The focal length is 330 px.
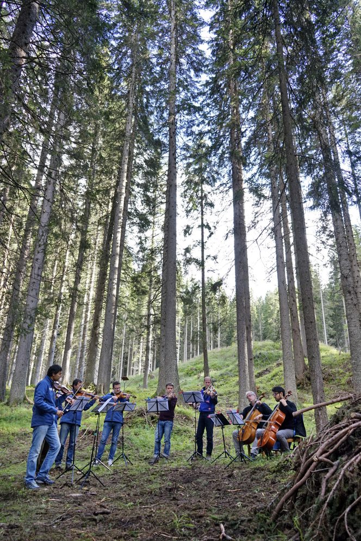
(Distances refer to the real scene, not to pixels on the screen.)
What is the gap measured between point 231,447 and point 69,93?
10484 millimetres

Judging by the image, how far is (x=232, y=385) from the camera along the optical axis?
948 inches

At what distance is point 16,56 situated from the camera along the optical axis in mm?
5414

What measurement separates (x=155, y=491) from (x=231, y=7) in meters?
16.5

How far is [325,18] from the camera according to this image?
7.50 m

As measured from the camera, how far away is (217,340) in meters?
53.2

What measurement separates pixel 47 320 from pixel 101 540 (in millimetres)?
23903

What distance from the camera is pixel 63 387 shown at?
7.15 meters

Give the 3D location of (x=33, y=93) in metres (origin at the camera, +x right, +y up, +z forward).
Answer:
(-2.69, 3.24, 6.02)

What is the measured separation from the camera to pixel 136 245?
18.9 m

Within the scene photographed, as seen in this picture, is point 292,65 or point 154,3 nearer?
point 292,65

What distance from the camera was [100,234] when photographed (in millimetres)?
25609

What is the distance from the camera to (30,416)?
12.3 m

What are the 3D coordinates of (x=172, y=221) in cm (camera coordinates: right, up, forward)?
(-35, 207, 1378)

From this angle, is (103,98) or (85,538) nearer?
(85,538)

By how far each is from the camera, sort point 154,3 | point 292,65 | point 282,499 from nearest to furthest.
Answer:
point 282,499
point 292,65
point 154,3

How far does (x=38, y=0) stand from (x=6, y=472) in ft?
30.7

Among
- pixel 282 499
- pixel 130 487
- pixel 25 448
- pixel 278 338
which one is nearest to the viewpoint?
pixel 282 499

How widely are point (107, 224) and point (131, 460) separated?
14.0 meters

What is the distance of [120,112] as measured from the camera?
1658 cm

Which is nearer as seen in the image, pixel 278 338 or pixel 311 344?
pixel 311 344

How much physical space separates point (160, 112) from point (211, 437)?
1400 centimetres

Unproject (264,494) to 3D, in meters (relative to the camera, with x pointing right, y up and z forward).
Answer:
(1.08, -2.87, 4.21)
